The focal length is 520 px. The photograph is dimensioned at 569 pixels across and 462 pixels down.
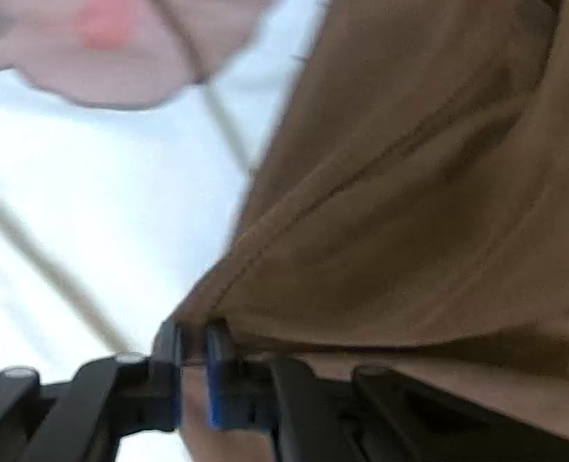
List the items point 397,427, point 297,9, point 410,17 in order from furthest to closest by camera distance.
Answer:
point 297,9 > point 410,17 > point 397,427

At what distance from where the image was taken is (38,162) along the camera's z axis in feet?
0.77

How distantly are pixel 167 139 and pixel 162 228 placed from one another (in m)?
0.04

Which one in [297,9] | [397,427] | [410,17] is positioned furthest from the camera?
[297,9]

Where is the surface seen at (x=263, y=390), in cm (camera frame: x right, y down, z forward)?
(-0.3, 3.2, 9.6)

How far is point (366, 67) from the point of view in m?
0.19

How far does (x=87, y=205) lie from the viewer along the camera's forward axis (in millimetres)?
232

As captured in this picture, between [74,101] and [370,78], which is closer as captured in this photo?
[370,78]

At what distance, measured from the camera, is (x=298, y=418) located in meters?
0.08

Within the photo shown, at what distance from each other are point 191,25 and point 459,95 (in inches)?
5.04

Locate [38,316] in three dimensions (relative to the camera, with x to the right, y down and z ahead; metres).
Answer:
(-0.126, 0.046, 0.236)

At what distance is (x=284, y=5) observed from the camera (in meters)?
0.22

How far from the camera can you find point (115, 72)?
0.746ft

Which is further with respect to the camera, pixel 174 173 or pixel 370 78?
pixel 174 173

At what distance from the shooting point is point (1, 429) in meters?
0.06

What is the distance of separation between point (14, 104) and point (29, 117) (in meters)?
0.01

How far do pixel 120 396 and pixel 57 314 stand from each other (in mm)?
172

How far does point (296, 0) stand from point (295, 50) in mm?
25

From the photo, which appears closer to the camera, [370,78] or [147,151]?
[370,78]

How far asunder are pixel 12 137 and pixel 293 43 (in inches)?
6.10

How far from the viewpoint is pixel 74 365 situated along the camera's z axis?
23.5 centimetres

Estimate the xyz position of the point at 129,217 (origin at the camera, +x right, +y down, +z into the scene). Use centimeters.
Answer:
(-7.3, -0.6, 22.9)

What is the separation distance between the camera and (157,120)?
225 millimetres
